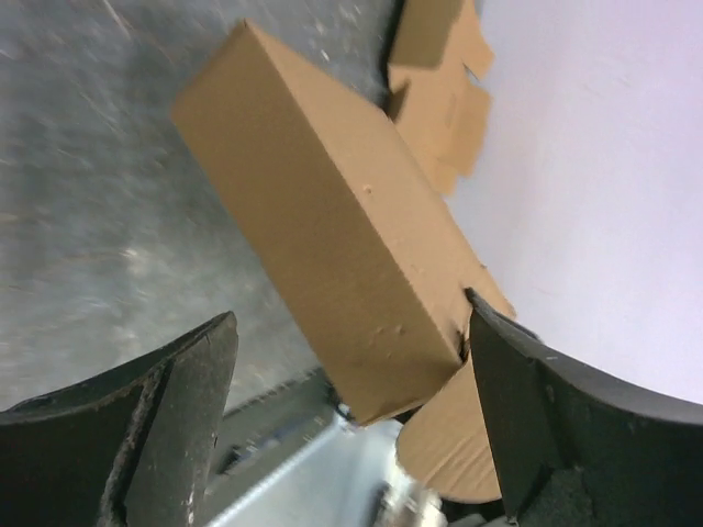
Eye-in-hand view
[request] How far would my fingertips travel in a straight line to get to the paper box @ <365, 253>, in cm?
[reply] ~5.2 cm.
